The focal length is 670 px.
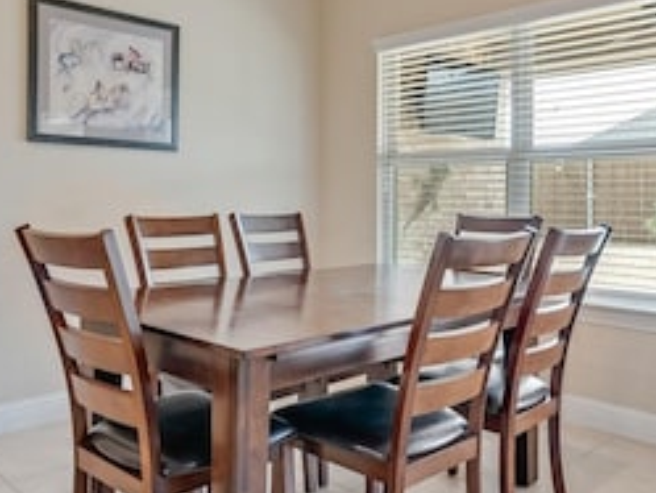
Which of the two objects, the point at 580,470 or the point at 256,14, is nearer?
the point at 580,470

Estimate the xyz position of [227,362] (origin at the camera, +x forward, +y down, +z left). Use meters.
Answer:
(1.46, 0.24, 0.22)

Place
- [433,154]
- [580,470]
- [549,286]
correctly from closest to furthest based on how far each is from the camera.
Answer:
[549,286]
[580,470]
[433,154]

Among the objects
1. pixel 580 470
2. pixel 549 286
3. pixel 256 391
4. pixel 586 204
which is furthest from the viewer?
pixel 586 204

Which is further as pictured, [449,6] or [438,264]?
[449,6]

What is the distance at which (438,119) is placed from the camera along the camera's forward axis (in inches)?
147

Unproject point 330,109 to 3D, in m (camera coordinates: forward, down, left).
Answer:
(4.22, -0.89, -0.01)

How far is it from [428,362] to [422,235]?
2.28 metres

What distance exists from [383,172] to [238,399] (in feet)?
8.90

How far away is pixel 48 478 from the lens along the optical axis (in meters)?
2.50

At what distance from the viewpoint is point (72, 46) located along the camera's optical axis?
2.99 meters

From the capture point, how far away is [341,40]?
4.13 m

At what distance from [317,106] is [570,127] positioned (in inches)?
64.1

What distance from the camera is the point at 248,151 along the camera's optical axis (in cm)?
384

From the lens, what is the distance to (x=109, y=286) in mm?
1429

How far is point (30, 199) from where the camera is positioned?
294 centimetres

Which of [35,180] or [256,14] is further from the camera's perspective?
[256,14]

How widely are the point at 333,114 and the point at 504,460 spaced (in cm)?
268

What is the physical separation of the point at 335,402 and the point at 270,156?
7.35 feet

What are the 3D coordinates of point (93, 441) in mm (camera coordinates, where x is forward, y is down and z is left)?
(1736, 491, 605)

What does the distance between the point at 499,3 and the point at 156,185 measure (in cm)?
198

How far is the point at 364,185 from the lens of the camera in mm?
4067

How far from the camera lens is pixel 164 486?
5.10 ft
